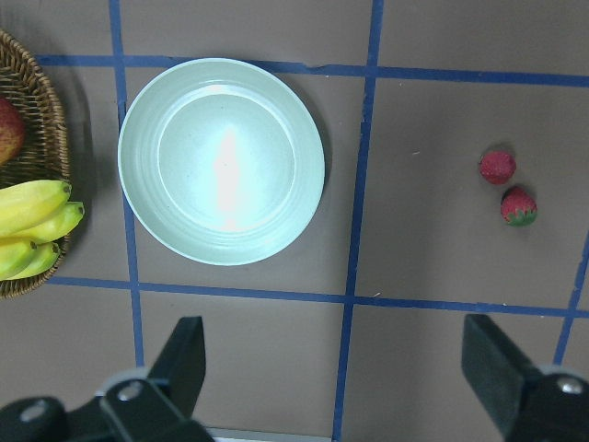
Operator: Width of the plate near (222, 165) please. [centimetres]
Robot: Roughly 19.7 centimetres.
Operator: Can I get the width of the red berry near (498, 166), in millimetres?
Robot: 30 millimetres, roughly.
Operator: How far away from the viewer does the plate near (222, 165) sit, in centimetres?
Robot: Somewhere near 43.0 centimetres.
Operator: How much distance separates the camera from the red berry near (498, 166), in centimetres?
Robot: The camera is 39.8 centimetres from the red berry near (498, 166).
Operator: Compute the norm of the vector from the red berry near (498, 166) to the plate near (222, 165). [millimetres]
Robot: Somewhere around 263 millimetres.
